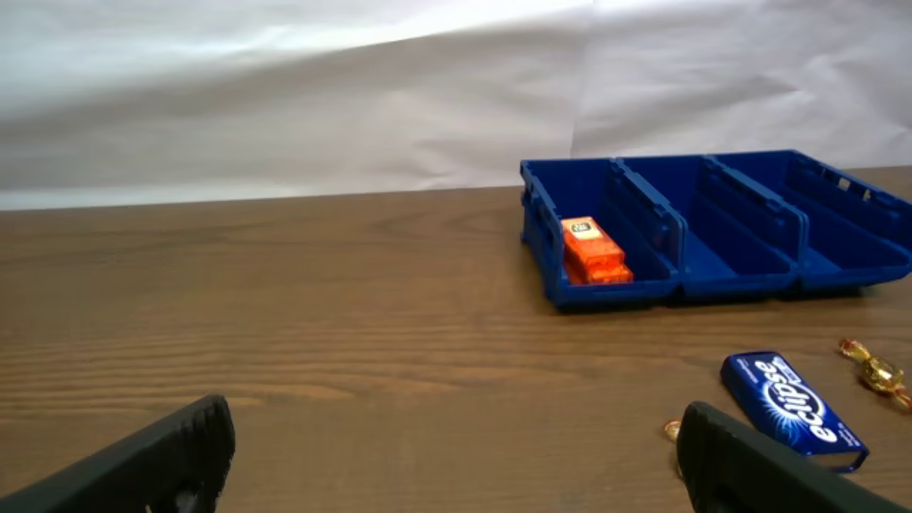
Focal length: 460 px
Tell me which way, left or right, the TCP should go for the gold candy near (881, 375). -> right
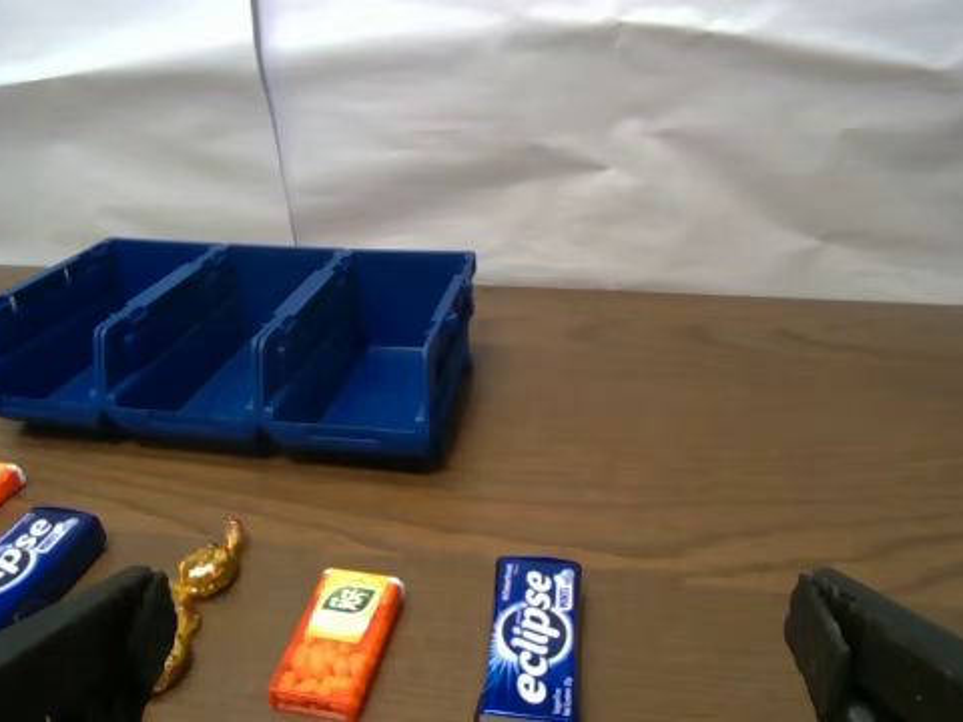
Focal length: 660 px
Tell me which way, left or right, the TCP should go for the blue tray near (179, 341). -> left
